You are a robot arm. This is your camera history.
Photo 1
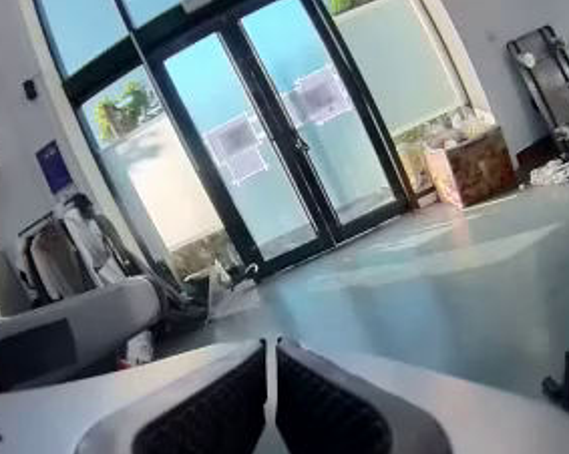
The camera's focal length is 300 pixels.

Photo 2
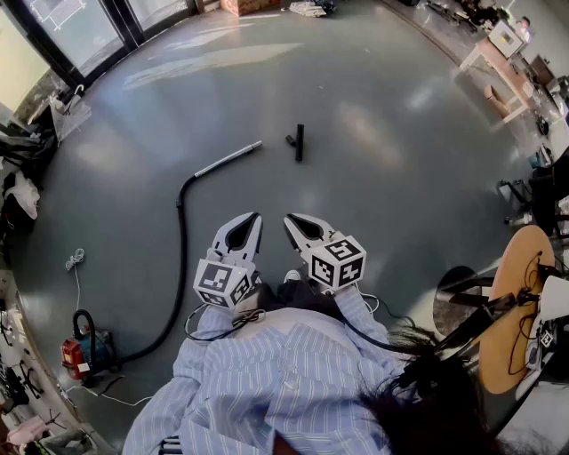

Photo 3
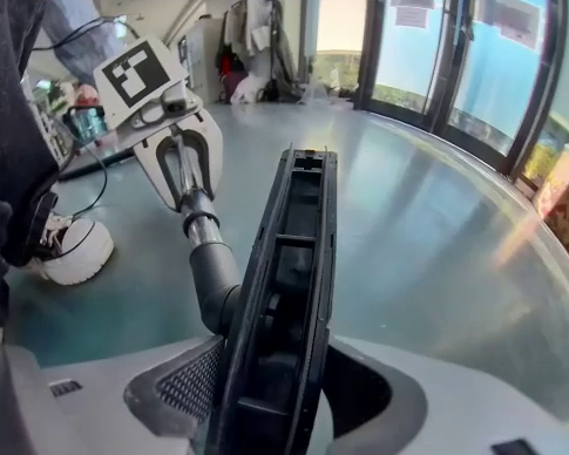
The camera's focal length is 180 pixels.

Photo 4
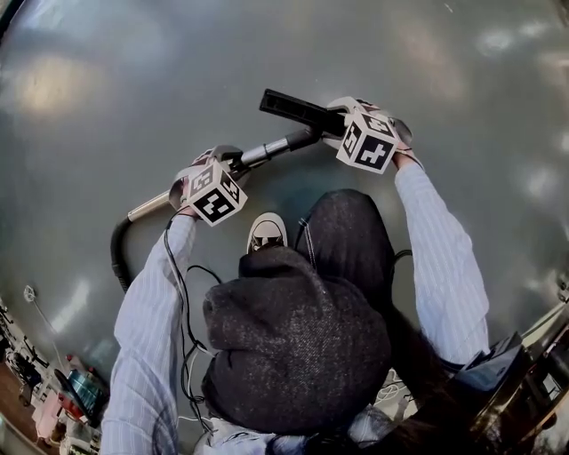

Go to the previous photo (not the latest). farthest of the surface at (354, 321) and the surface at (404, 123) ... surface at (404, 123)
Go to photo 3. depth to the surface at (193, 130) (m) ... 0.18
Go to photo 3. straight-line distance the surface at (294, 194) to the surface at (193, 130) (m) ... 0.15
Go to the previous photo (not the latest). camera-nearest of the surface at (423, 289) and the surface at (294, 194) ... surface at (294, 194)
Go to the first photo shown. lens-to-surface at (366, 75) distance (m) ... 2.54
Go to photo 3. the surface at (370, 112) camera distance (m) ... 1.70
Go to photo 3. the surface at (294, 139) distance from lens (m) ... 0.61
